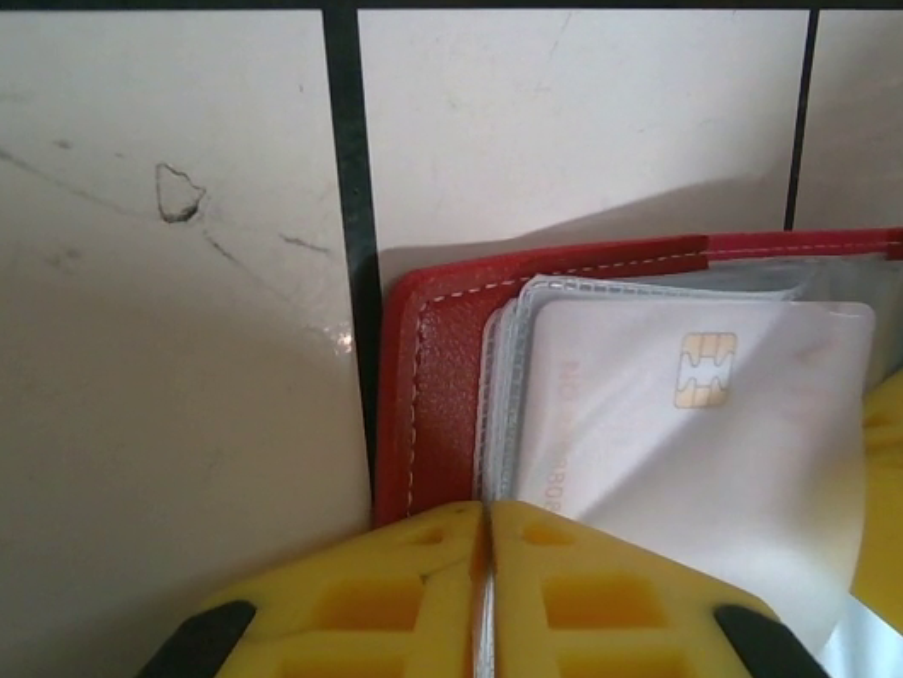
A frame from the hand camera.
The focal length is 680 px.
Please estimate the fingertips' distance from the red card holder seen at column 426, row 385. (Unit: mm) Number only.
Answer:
26
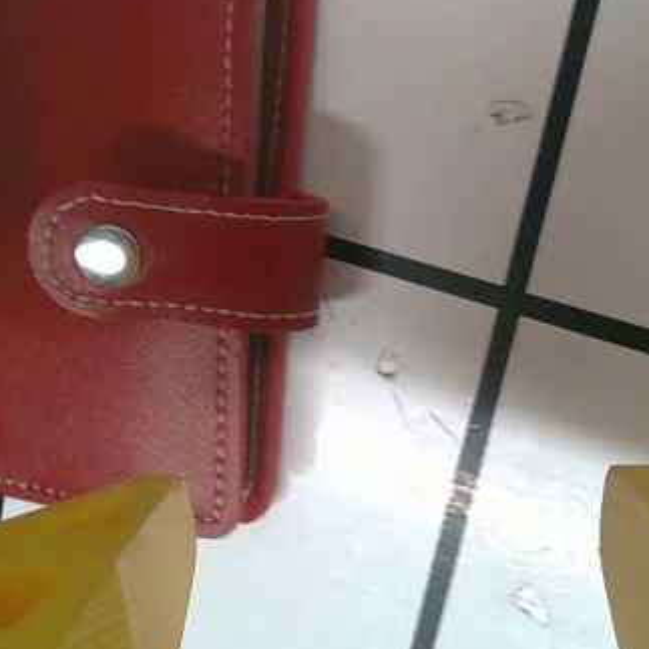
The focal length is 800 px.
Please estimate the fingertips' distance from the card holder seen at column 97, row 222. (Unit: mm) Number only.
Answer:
61
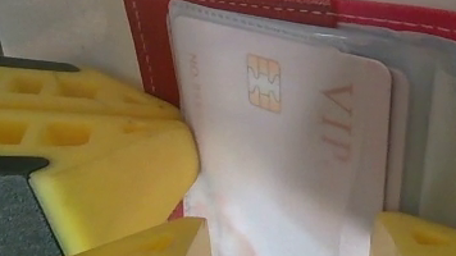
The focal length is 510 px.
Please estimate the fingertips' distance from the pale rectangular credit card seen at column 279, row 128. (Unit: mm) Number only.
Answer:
22
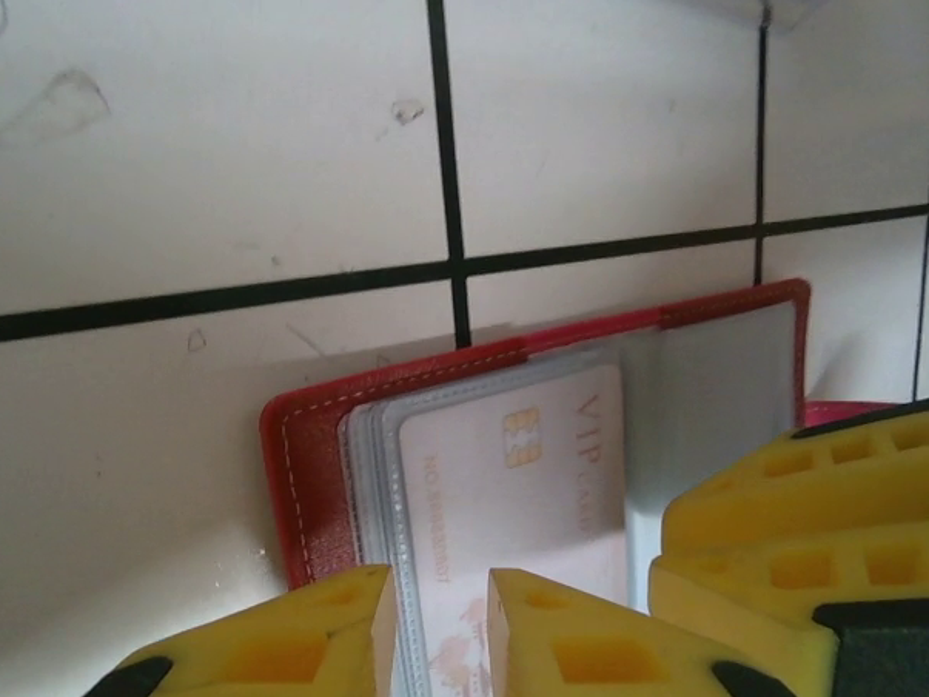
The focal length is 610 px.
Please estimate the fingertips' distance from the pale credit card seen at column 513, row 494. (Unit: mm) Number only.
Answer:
37
